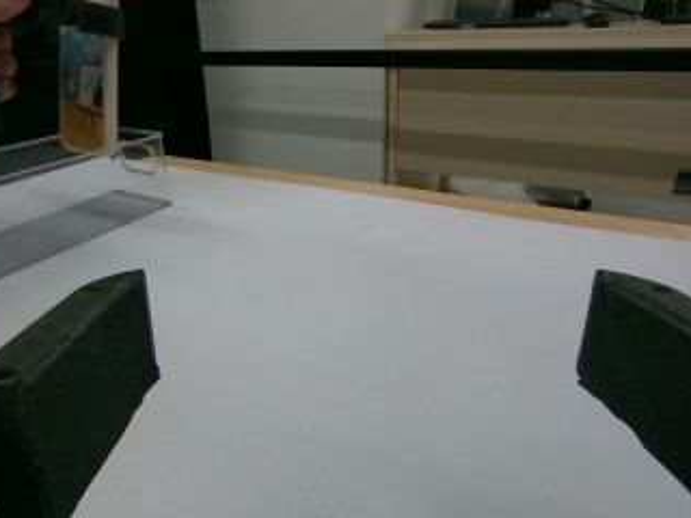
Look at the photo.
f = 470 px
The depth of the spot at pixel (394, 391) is 236mm.
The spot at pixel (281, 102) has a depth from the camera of 1662mm.
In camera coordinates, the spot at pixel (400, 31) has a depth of 1440mm.
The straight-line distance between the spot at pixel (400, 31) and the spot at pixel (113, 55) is 1243mm.
